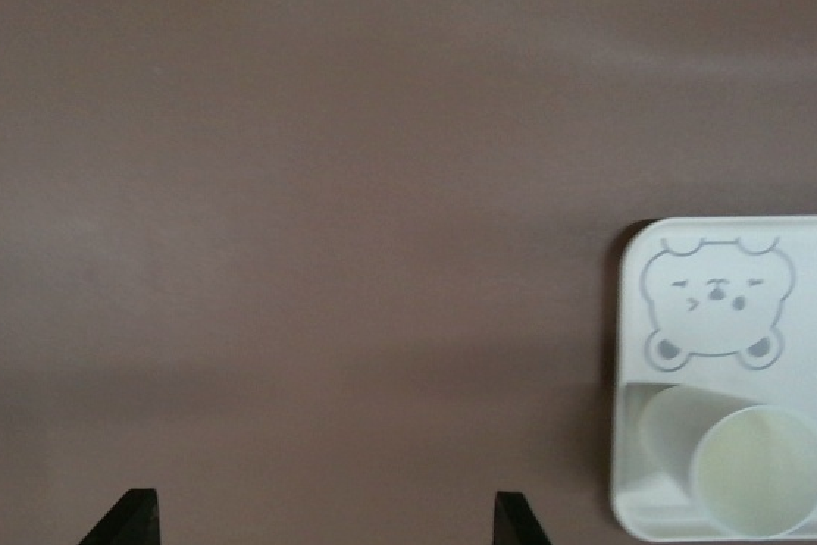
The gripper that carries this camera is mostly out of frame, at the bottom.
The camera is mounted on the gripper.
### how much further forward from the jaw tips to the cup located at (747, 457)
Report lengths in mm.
About 148 mm, forward only.

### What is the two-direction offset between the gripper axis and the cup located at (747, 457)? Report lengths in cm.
Move 22 cm right and 4 cm down.

